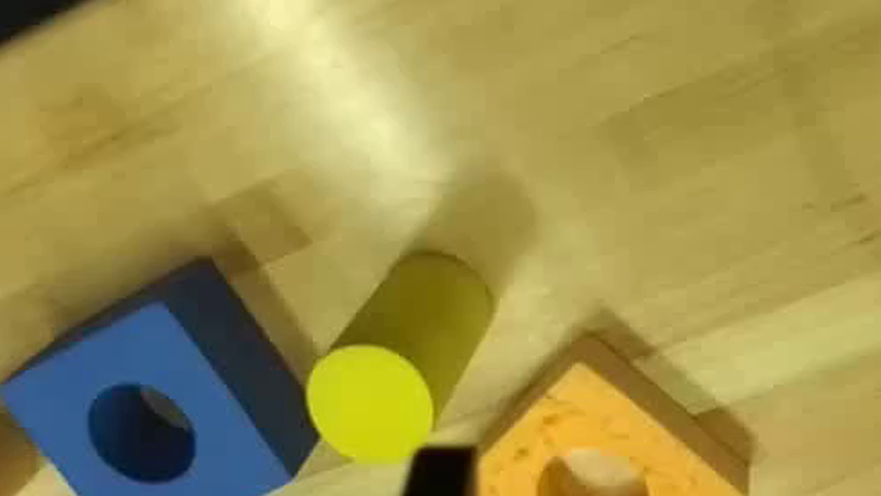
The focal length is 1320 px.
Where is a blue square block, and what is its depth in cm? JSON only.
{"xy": [164, 457], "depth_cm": 46.3}
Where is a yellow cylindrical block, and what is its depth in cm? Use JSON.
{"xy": [380, 385], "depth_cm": 37.5}
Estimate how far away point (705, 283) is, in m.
0.42
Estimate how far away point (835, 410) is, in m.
0.44
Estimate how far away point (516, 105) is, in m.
0.41
